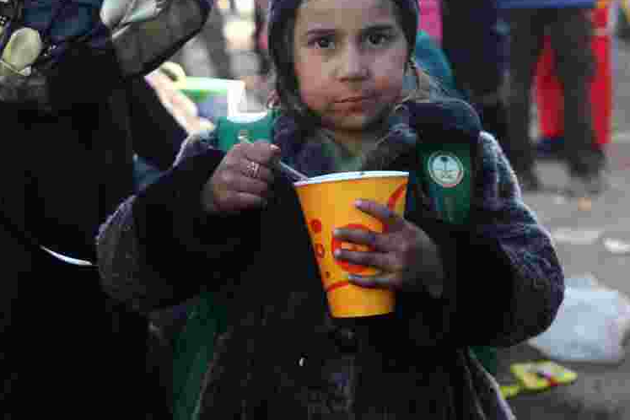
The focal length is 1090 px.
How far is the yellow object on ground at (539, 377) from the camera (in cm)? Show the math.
Endpoints: (513, 377), (576, 373)
Real size ~ 20.7 cm
Size in the image = sqrt((576 - 513)**2 + (377 - 373)**2) = 63 px
Depth = focal length * real size / size in the image = 1090 * 20.7 / 63 = 358.1 cm
